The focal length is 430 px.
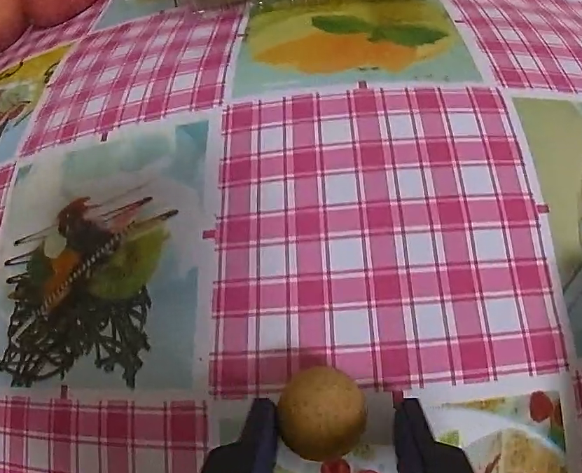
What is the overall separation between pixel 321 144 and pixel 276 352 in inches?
3.21

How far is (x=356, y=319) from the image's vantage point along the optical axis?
0.13 metres

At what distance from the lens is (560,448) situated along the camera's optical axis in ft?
0.34

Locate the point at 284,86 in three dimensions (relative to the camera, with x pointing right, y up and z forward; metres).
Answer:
(-0.004, 0.067, 0.183)

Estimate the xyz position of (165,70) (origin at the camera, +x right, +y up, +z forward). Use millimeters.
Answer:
(-66, 88, 206)

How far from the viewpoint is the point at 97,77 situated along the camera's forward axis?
0.22 meters

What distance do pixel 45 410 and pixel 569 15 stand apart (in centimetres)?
34.5

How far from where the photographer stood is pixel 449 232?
0.466 ft

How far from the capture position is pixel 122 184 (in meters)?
0.18

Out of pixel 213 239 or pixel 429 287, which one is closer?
pixel 429 287

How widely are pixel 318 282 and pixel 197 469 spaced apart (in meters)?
0.07

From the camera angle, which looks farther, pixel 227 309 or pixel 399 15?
pixel 399 15

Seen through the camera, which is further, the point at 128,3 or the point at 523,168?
the point at 128,3

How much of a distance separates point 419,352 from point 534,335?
4.0cm

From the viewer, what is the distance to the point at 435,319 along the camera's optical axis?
130mm

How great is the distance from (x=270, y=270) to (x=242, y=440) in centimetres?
6.5

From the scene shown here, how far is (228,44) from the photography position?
0.685 feet

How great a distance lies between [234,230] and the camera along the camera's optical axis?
156 millimetres

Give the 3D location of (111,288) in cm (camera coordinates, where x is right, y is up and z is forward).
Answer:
(-7.0, -1.8, 15.5)

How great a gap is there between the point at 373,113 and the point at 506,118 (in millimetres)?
56

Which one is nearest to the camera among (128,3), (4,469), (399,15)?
(4,469)

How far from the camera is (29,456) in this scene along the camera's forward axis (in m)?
0.13

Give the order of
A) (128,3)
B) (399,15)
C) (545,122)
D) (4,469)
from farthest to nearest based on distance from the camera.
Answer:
(128,3), (399,15), (545,122), (4,469)
